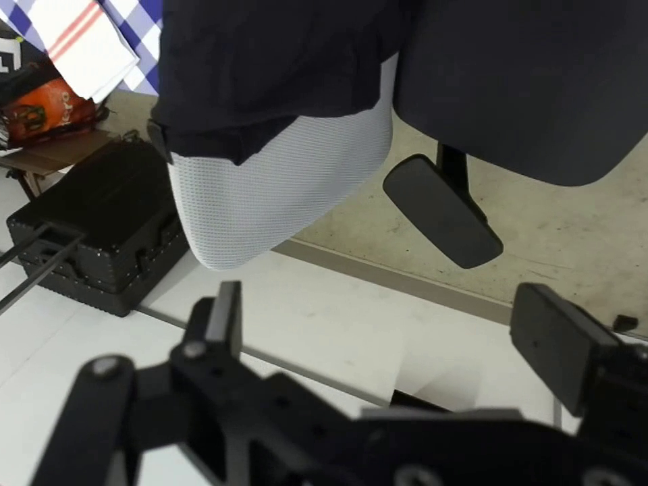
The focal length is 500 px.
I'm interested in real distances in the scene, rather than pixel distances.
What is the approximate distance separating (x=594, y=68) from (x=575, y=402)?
1.885 ft

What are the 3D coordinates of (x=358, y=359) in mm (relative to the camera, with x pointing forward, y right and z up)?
(1385, 93, -323)

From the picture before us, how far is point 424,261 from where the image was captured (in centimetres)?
165.3

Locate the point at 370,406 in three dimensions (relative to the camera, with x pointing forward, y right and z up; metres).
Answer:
(1.279, 0.116, -0.417)

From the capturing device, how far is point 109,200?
1527mm

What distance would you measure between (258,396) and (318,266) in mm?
1581

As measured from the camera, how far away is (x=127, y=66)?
75.0cm

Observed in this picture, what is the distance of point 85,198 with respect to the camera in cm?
152.5

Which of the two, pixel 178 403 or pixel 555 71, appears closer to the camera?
pixel 178 403

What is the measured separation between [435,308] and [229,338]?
4.898ft

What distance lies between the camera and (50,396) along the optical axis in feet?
4.13

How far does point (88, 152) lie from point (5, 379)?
2.822ft

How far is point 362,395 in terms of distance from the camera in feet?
4.27

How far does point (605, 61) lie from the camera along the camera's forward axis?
59.0 centimetres

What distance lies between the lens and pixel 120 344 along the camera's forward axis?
55.03 inches

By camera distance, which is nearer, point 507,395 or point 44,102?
point 507,395

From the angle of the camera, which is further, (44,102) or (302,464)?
(44,102)
